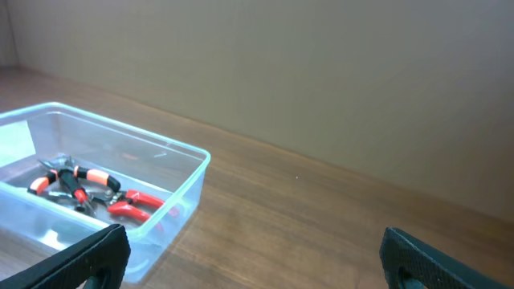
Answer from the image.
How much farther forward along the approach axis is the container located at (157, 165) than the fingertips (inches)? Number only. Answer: 11.9
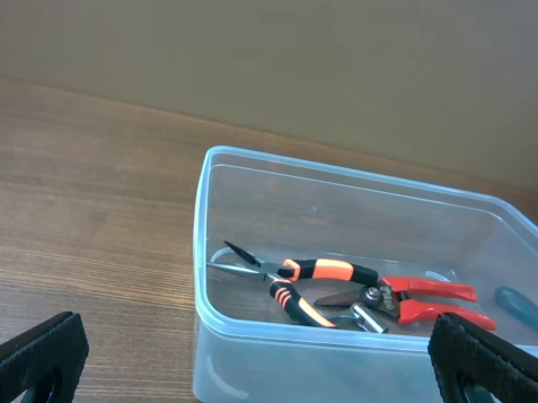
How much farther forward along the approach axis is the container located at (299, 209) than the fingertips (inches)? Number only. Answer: 9.4
